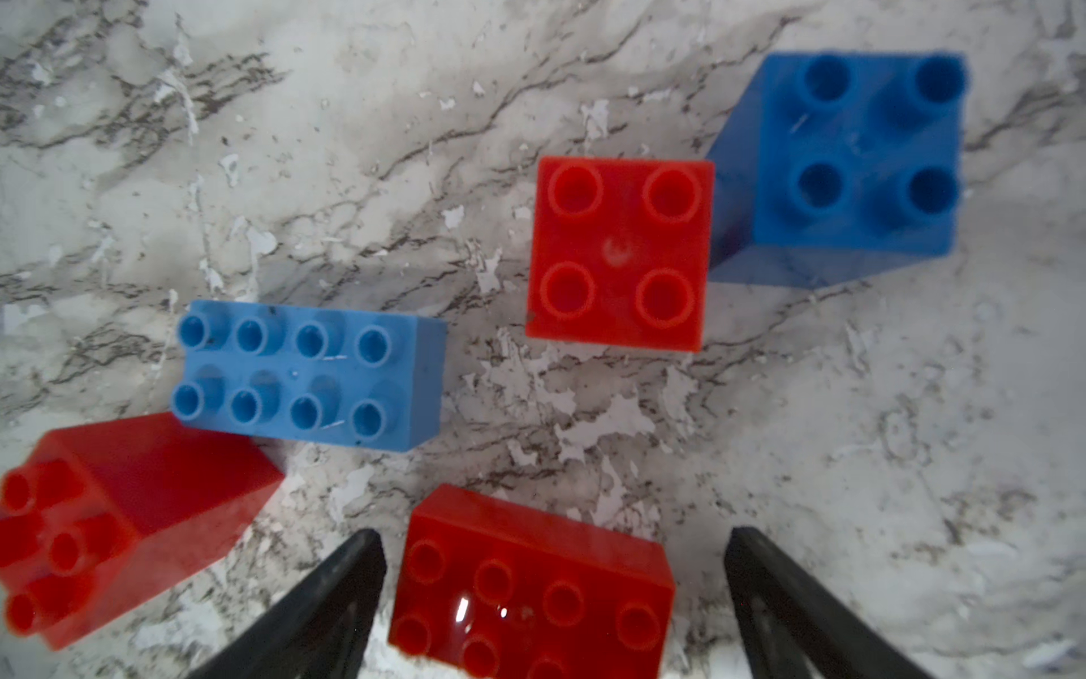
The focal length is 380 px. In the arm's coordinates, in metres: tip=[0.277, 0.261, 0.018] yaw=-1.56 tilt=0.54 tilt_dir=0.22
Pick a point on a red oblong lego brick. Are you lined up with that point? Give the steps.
Red oblong lego brick: pixel (537, 595)
Spot straight below the gripper: (548, 555)
Gap right in the image ≈ -0.002 m
Gap up in the image ≈ -0.003 m
Image right, in the arm's axes = (cos(yaw), sin(yaw)) = (cos(-1.56), sin(-1.56)) = (0.011, -1.000)
Image up, in the arm's axes = (-sin(yaw), cos(yaw)) = (1.000, 0.011)
Move = gap right × image right + gap up × image up = -0.002 × (0.011, -1.000) + (-0.003) × (1.000, 0.011) = (-0.003, 0.002) m
Goal = tip + move = (0.277, 0.261) + (-0.003, 0.002) = (0.274, 0.263) m
Distance to move = √((-0.003)² + 0.002²) = 0.004 m
Lined up (within 0.02 m)? 0.004 < 0.02, so yes
